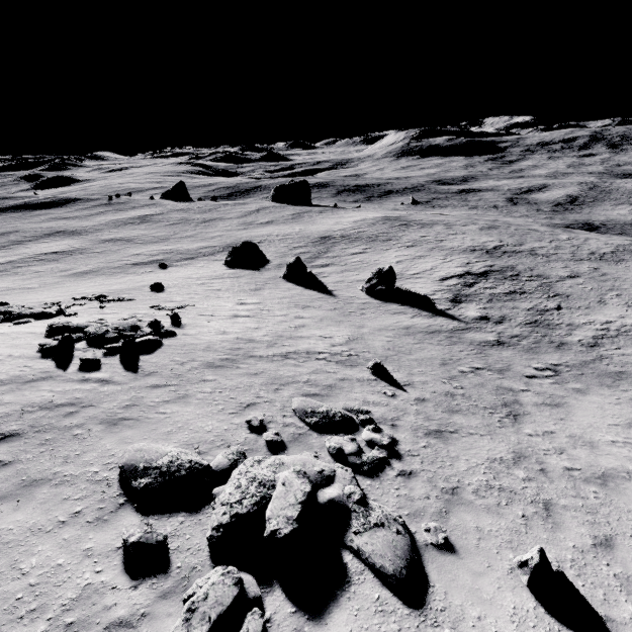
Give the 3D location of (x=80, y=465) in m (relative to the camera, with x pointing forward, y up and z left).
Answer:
(7.27, -3.37, 5.31)

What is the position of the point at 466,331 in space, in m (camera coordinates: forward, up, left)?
(19.42, -0.90, -9.03)

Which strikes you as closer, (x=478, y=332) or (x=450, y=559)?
(x=450, y=559)

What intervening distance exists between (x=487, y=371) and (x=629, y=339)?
35.4 feet

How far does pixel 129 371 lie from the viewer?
11680 mm

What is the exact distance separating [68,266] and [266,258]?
27708 mm

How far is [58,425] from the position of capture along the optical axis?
851 centimetres

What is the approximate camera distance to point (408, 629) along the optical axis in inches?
194

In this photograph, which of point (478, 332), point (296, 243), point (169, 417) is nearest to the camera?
point (169, 417)

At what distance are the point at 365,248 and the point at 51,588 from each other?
39021 mm

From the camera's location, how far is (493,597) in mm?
5570

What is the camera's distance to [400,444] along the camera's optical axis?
9406mm

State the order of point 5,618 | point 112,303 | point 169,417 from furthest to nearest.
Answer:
point 112,303, point 169,417, point 5,618

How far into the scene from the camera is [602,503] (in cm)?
799

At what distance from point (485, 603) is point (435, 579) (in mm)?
814

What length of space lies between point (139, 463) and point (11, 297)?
32561 mm

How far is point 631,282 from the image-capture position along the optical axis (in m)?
26.6

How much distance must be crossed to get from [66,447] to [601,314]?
28701mm

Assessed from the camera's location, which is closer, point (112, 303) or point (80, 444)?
point (80, 444)

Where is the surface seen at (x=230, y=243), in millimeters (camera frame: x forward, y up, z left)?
(51082, 11511, 13591)

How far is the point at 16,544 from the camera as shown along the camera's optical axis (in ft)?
17.9

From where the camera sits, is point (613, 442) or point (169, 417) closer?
point (169, 417)

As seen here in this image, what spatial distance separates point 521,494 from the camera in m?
8.00
